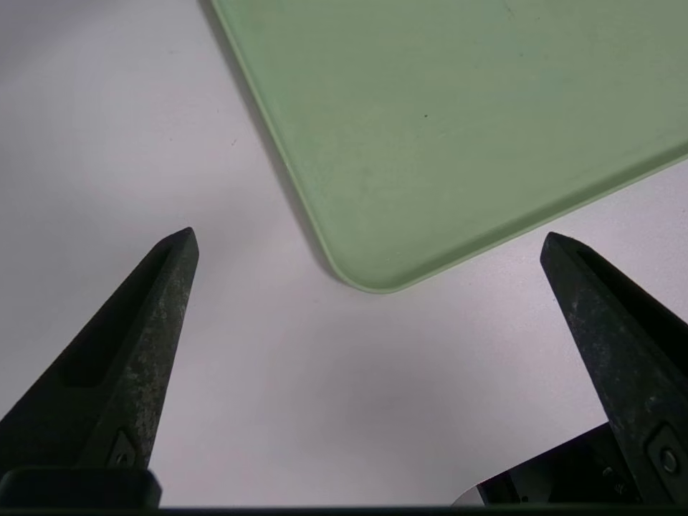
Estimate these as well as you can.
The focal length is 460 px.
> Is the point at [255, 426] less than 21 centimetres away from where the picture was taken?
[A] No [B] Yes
A
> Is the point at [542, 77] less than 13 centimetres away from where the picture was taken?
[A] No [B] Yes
A
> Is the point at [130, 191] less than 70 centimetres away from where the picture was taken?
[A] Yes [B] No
A
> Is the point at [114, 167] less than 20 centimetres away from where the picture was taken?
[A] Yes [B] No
B
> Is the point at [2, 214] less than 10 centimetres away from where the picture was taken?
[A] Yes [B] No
B
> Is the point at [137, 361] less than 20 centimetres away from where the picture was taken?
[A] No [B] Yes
B
